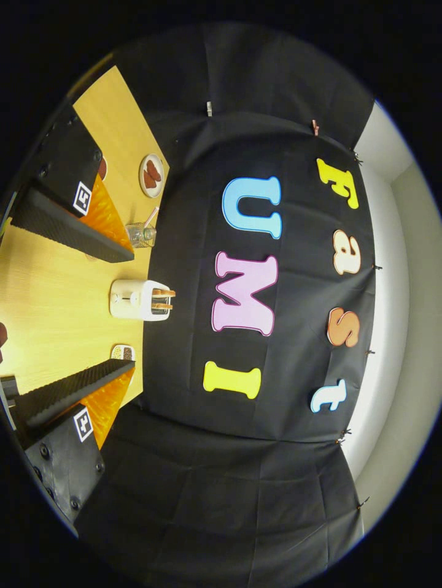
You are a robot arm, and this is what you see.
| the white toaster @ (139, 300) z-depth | 52 centimeters |
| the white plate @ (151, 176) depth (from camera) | 71 centimeters |
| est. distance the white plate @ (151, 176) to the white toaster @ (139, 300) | 57 centimeters |
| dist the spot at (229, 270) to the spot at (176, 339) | 41 centimeters |
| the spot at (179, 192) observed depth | 91 centimeters |
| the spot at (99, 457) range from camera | 5 centimeters |
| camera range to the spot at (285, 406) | 84 centimeters |
